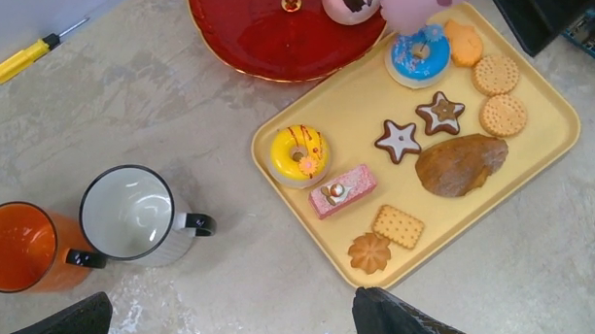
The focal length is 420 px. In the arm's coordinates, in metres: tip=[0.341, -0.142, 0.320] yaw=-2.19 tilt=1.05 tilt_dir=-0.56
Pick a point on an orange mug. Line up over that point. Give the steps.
Orange mug: pixel (21, 246)
Spot straight below the gripper: (280, 310)
Error right in the picture ≈ -0.280 m
Error up in the picture ≈ 0.068 m
Picture right, in the arm's axes = (cos(yaw), sin(yaw)) = (cos(-2.19), sin(-2.19)) = (-0.580, -0.814)
Picture up, in the arm's axes = (-sin(yaw), cos(yaw)) = (0.814, -0.580)
Move = error right × picture right + error up × picture up = -0.280 × (-0.580, -0.814) + 0.068 × (0.814, -0.580) = (0.218, 0.188) m
Target = tip + move = (0.341, -0.142) + (0.218, 0.188) = (0.559, 0.046) m
Length of the move = √(0.218² + 0.188²) = 0.288 m
Lined up before the move (within 0.02 m)? 0.288 ≥ 0.02, so no
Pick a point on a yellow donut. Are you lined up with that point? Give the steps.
Yellow donut: pixel (297, 152)
Spot straight below the gripper: (280, 310)
Error right in the picture ≈ 0.021 m
Error up in the picture ≈ 0.161 m
Picture right, in the arm's axes = (cos(yaw), sin(yaw)) = (cos(-2.19), sin(-2.19)) = (-0.580, -0.814)
Picture up, in the arm's axes = (-sin(yaw), cos(yaw)) = (0.814, -0.580)
Move = error right × picture right + error up × picture up = 0.021 × (-0.580, -0.814) + 0.161 × (0.814, -0.580) = (0.119, -0.110) m
Target = tip + move = (0.341, -0.142) + (0.119, -0.110) = (0.460, -0.252) m
Length of the move = √(0.119² + (-0.110)²) = 0.162 m
Lined up (within 0.02 m)? 0.162 ≥ 0.02, so no
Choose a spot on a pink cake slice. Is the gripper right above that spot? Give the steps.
Pink cake slice: pixel (342, 192)
Spot straight below the gripper: (280, 310)
Error right in the picture ≈ 0.065 m
Error up in the picture ≈ 0.114 m
Picture right, in the arm's axes = (cos(yaw), sin(yaw)) = (cos(-2.19), sin(-2.19)) = (-0.580, -0.814)
Picture up, in the arm's axes = (-sin(yaw), cos(yaw)) = (0.814, -0.580)
Move = error right × picture right + error up × picture up = 0.065 × (-0.580, -0.814) + 0.114 × (0.814, -0.580) = (0.055, -0.119) m
Target = tip + move = (0.341, -0.142) + (0.055, -0.119) = (0.396, -0.261) m
Length of the move = √(0.055² + (-0.119)²) = 0.131 m
Lined up (within 0.02 m)? 0.131 ≥ 0.02, so no
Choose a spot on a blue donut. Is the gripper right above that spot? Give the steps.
Blue donut: pixel (420, 55)
Spot straight below the gripper: (280, 310)
Error right in the picture ≈ 0.155 m
Error up in the picture ≈ 0.268 m
Picture right, in the arm's axes = (cos(yaw), sin(yaw)) = (cos(-2.19), sin(-2.19)) = (-0.580, -0.814)
Picture up, in the arm's axes = (-sin(yaw), cos(yaw)) = (0.814, -0.580)
Move = error right × picture right + error up × picture up = 0.155 × (-0.580, -0.814) + 0.268 × (0.814, -0.580) = (0.128, -0.282) m
Target = tip + move = (0.341, -0.142) + (0.128, -0.282) = (0.469, -0.424) m
Length of the move = √(0.128² + (-0.282)²) = 0.310 m
Lined up (within 0.02 m)? 0.310 ≥ 0.02, so no
